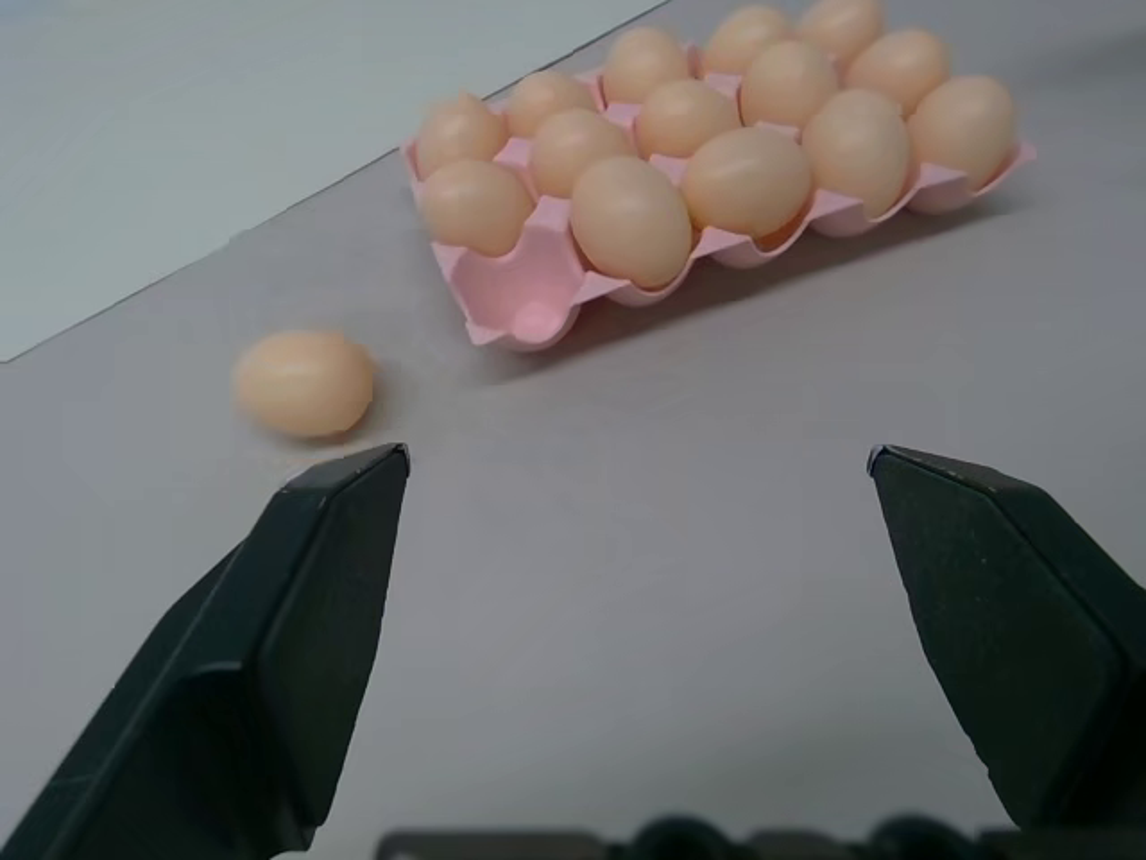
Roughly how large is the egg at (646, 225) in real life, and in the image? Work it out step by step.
Actual span ≈ 4.6 cm
Edge pixels: (571, 197), (690, 242)
Span in pixels = √((690 − 571)² + (242 − 197)²) = 127 px
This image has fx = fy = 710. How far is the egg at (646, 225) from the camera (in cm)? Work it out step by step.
Depth = focal length × actual span / span in pixels = 710 × 4.6 / 127 = 25.7 cm
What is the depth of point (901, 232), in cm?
28.1
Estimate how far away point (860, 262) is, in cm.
27.3
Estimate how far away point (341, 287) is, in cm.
29.5
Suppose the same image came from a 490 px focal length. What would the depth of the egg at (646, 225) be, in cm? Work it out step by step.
Depth = focal length × actual span / span in pixels = 490 × 4.6 / 127 = 17.7 cm
